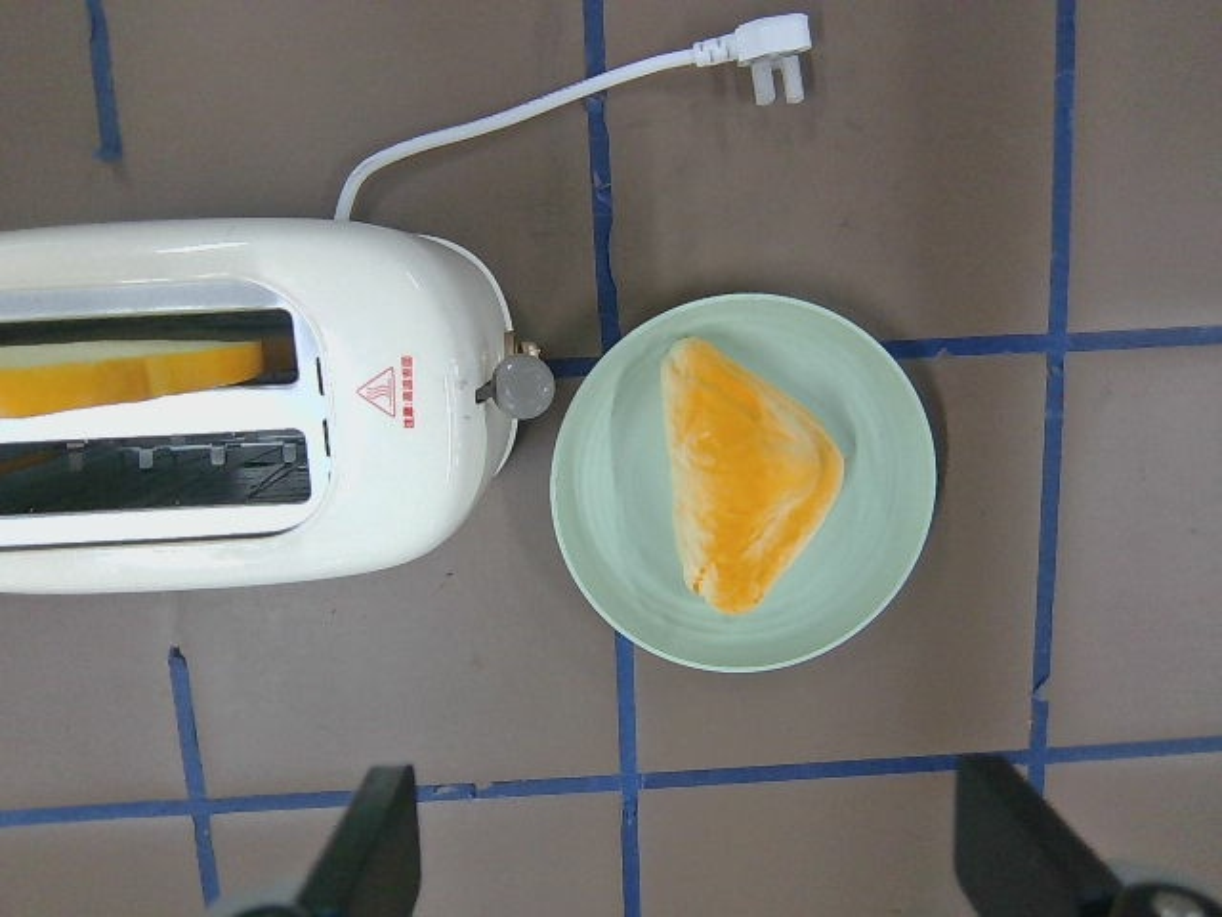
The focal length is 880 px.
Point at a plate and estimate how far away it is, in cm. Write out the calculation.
Position in the image: (879, 554)
Endpoints: (550, 483), (936, 483)
Apparent size = 936 - 550 = 386 px
True size ~ 20.1 cm
Distance from the camera = focal length * true size / apparent size = 880 * 20.1 / 386 = 45.8 cm
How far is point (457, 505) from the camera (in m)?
0.323
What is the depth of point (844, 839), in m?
0.523
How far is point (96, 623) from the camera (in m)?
0.485
